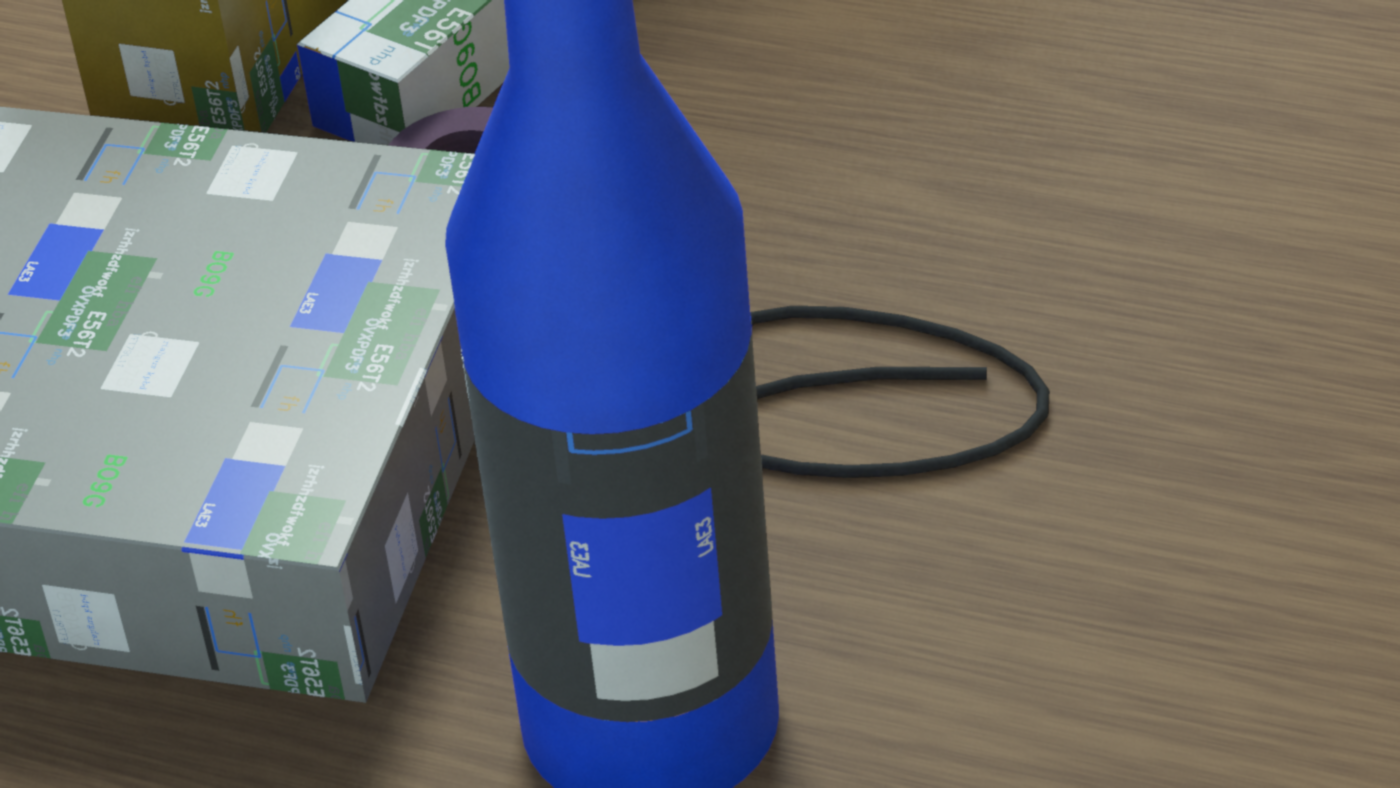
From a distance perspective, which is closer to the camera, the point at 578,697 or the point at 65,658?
the point at 578,697

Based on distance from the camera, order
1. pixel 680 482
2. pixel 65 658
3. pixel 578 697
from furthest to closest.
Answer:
pixel 65 658 > pixel 578 697 > pixel 680 482

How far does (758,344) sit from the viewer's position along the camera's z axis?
1.054 m

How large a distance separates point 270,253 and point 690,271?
26.2 cm

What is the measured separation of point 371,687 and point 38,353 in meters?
0.149

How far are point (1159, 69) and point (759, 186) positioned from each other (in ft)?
0.506

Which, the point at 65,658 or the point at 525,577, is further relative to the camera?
the point at 65,658

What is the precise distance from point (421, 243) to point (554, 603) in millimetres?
192

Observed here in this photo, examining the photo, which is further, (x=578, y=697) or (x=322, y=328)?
(x=322, y=328)

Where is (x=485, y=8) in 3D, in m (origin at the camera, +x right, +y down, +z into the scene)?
(-0.076, -0.137, 1.139)

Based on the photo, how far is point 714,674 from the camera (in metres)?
0.881

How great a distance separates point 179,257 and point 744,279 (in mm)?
267

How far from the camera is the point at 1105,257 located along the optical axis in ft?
3.526

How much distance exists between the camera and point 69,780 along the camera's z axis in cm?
93.5

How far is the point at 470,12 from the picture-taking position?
1.136m

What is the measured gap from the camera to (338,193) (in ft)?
3.393

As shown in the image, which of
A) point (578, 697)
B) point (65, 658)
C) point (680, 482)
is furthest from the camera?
point (65, 658)

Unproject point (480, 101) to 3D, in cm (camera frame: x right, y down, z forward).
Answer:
(-7.9, -10.6, 115.8)

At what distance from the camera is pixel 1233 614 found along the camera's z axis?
3.126 feet

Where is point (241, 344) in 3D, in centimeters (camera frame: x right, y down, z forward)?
(-14.1, -1.5, 98.3)

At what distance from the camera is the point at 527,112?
0.771m

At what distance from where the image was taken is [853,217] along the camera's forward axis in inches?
43.25

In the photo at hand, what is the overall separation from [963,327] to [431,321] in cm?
18.2
